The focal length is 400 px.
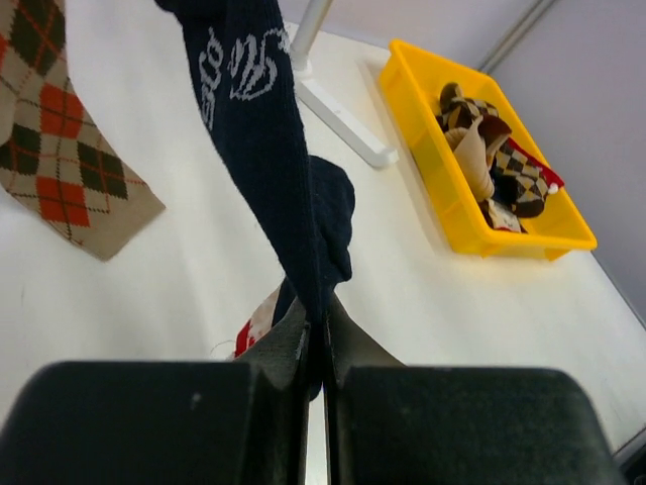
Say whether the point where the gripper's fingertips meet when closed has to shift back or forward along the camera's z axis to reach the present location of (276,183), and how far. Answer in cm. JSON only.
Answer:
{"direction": "back", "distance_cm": 5.2}

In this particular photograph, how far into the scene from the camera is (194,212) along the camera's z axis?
351 mm

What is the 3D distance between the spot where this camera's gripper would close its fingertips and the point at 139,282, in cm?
20.0

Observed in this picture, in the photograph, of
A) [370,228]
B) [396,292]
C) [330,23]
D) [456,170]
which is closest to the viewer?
[396,292]

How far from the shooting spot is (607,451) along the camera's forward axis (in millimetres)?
30

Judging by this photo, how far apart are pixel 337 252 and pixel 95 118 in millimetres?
327

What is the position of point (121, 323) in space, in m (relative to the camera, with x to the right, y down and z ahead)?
(-0.142, 0.055, 0.275)

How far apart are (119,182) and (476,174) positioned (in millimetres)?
401

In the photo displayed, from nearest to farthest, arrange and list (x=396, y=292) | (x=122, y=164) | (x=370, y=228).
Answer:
(x=122, y=164), (x=396, y=292), (x=370, y=228)

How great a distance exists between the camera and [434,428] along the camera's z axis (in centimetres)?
3.1

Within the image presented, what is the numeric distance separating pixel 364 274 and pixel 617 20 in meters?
0.72

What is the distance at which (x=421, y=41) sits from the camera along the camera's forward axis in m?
0.80

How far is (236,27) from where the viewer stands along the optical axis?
8.8 cm

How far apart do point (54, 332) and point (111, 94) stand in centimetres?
24.1

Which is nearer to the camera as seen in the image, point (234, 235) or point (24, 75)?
point (24, 75)

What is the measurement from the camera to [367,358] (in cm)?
8.1

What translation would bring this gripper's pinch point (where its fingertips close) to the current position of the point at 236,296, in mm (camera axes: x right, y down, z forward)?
(-69, 24, 178)

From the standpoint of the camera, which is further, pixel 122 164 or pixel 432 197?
pixel 432 197

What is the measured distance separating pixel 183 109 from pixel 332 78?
0.26 metres

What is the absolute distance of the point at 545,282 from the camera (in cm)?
55.5

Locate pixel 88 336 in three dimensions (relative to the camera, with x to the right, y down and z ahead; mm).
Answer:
(-157, 61, 262)

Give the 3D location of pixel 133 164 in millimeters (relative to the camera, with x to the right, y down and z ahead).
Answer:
(-169, -72, 350)

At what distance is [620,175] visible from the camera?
2.361 ft

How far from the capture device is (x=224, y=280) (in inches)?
13.00

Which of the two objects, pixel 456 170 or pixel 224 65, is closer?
pixel 224 65

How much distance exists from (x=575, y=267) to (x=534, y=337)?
21.5 cm

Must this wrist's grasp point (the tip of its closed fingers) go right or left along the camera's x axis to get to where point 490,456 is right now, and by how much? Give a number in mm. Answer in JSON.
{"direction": "right", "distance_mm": 16}
